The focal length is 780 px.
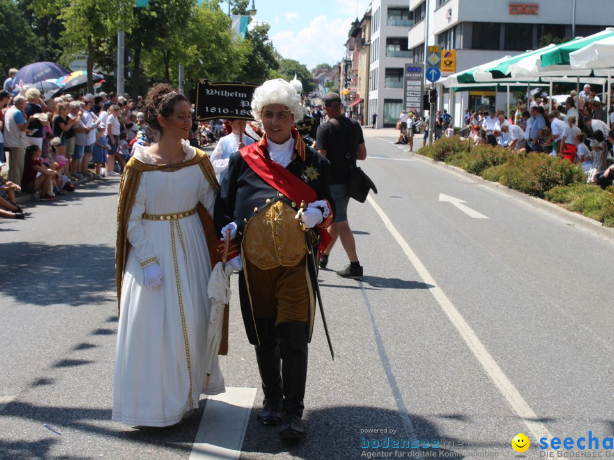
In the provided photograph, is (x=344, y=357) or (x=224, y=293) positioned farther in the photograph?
(x=344, y=357)

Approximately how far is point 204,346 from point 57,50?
75.8m

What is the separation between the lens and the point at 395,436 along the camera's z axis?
4327 mm

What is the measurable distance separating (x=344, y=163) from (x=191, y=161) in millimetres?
4057

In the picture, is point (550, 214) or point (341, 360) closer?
point (341, 360)

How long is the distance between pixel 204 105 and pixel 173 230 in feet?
8.42

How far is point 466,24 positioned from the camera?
5115 cm

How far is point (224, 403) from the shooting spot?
4.78 meters

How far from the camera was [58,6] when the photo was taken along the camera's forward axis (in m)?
24.9

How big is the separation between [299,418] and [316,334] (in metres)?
2.24

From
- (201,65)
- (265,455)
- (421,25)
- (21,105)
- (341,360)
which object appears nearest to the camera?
(265,455)

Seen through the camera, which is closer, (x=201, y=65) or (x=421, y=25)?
(x=201, y=65)

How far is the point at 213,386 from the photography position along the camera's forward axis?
4482 mm

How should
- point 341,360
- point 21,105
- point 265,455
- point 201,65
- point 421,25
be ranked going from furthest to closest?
point 421,25 → point 201,65 → point 21,105 → point 341,360 → point 265,455

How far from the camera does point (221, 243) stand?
4.36m

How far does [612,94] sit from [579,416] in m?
20.8

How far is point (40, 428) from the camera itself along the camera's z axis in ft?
14.4

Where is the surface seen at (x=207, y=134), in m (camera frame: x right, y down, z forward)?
(-4.69, -4.50, 36.74)

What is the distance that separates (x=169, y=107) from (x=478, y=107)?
4912cm

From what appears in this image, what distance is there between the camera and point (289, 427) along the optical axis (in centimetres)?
414

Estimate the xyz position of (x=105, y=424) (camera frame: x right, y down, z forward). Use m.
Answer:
(-1.14, 1.10, 4.43)

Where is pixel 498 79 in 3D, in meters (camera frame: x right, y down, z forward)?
(6.01, -4.72, 24.36)

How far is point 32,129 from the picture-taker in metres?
14.9
